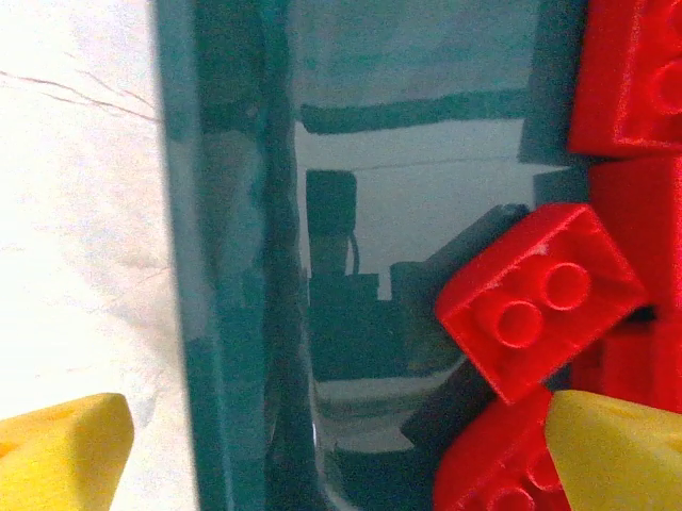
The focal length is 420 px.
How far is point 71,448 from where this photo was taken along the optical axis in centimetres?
7.4

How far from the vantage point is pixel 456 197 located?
13.0cm

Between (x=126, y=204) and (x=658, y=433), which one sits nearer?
(x=658, y=433)

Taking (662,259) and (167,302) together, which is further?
(167,302)

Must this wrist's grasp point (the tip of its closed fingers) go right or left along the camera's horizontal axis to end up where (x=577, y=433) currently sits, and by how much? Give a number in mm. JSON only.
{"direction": "right", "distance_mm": 47}

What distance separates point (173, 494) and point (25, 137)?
12.2 cm

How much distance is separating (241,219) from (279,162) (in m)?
0.021

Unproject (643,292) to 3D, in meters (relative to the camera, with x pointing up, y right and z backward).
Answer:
(-0.009, 0.081, -0.108)

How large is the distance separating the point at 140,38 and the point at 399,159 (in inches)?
3.28

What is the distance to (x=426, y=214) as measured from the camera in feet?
0.428

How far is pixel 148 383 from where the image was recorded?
0.438ft

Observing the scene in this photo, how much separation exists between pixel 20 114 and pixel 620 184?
0.572 feet

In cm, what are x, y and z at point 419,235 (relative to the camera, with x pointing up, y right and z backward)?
(0.7, 2.6, -13.1)

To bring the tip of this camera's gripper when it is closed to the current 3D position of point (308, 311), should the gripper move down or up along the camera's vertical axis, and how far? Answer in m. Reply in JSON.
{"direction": "up", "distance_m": 0.018}

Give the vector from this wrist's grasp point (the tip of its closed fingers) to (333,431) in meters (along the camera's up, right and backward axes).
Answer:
(-0.022, -0.001, -0.044)

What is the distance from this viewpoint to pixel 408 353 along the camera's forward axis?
0.136 metres

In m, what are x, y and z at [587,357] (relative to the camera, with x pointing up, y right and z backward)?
(-0.031, 0.079, -0.129)

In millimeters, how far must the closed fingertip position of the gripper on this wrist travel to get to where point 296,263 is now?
50

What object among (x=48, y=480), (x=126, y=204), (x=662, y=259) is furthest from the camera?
(x=126, y=204)

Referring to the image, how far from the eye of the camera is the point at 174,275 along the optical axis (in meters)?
0.130

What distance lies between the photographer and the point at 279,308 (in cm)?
12.9

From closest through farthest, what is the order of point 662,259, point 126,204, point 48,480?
point 48,480 → point 662,259 → point 126,204

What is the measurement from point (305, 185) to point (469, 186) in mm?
51

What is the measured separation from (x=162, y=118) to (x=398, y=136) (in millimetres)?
70

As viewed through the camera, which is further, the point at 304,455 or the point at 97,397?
the point at 304,455

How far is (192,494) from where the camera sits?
0.139 meters

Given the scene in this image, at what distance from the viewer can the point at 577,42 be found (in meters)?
0.126
